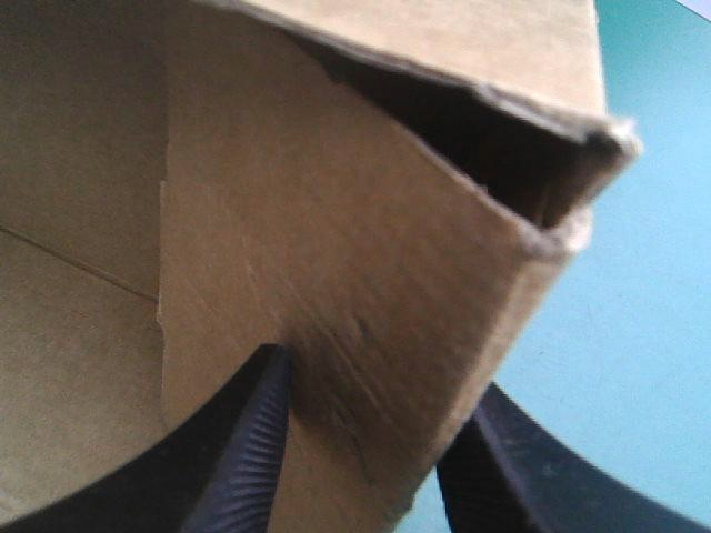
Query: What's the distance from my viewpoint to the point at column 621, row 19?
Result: 416 millimeters.
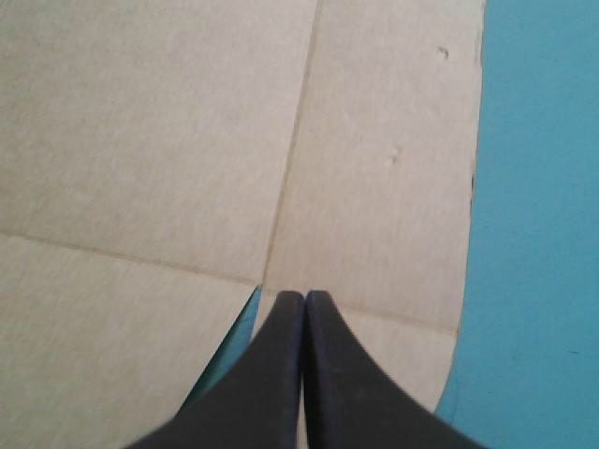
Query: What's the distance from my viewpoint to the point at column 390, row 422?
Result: 66 millimeters.
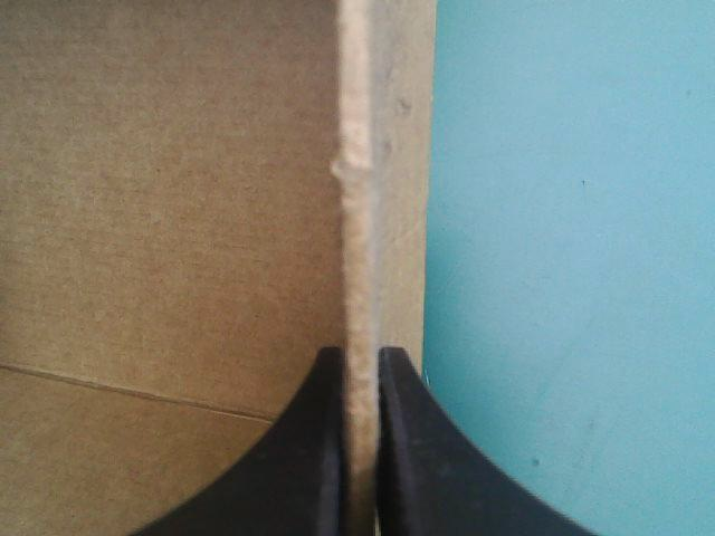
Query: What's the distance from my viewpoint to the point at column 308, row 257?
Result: 187 millimeters.
